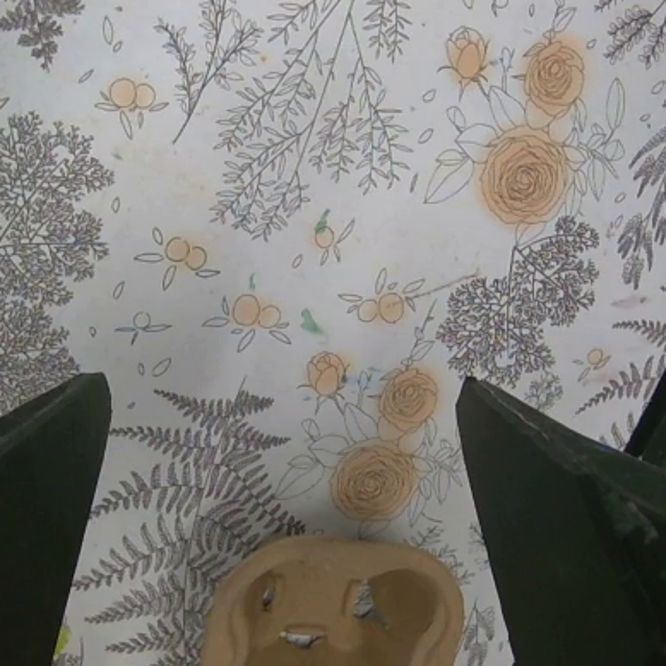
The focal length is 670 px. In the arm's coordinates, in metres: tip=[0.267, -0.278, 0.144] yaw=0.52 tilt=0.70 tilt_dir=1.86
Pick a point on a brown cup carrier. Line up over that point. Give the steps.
Brown cup carrier: pixel (331, 627)
Where the gripper would land: (229, 297)
Gap right in the image ≈ 0.045 m
Gap up in the image ≈ -0.158 m
Image right, in the arm's axes = (cos(yaw), sin(yaw)) = (cos(0.52), sin(0.52)) = (0.868, 0.497)
Image up, in the arm's axes = (-sin(yaw), cos(yaw)) = (-0.497, 0.868)
Move = gap right × image right + gap up × image up = 0.045 × (0.868, 0.497) + (-0.158) × (-0.497, 0.868) = (0.118, -0.115) m
Goal = tip + move = (0.267, -0.278) + (0.118, -0.115) = (0.385, -0.393) m
Length of the move = √(0.118² + (-0.115)²) = 0.165 m
Lined up before the move (within 0.02 m)? 0.165 ≥ 0.02, so no
